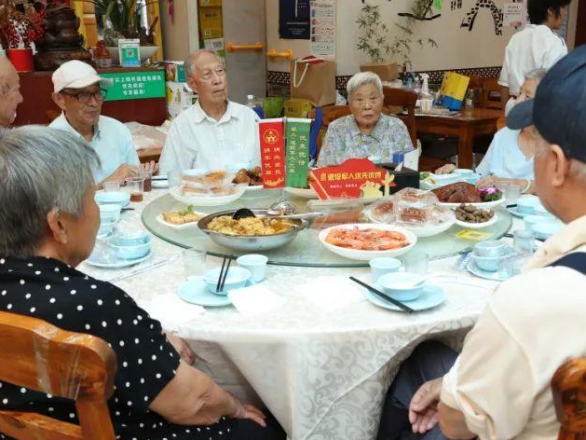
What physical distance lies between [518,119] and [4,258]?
116 cm

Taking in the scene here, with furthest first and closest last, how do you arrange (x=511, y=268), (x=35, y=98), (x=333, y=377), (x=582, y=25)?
(x=582, y=25) > (x=35, y=98) > (x=511, y=268) > (x=333, y=377)

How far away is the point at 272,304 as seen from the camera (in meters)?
1.55

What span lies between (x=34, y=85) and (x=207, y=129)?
1193 millimetres

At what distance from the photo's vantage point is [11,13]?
387cm

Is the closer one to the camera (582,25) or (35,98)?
(35,98)

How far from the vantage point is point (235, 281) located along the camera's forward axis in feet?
5.29

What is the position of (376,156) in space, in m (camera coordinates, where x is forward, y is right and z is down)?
(3.44, 0.45, -0.34)

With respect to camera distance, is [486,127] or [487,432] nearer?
[487,432]

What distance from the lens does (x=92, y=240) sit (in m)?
1.33

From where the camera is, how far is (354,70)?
6161 millimetres

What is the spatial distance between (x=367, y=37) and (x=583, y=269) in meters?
5.53

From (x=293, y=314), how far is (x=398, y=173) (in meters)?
1.13

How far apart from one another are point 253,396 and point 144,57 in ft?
11.6

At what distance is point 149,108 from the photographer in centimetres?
448

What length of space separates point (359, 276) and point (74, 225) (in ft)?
2.46

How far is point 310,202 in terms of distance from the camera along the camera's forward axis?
7.63ft

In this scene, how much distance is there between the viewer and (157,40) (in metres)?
6.17

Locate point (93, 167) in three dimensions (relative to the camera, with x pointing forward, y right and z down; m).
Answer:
(1.34, -0.40, -0.11)

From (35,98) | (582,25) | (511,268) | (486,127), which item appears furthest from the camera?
(582,25)

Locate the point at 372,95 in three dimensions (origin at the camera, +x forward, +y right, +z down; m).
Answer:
(3.37, 0.41, -0.64)

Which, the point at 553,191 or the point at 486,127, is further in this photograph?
the point at 486,127

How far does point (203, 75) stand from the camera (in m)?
3.27
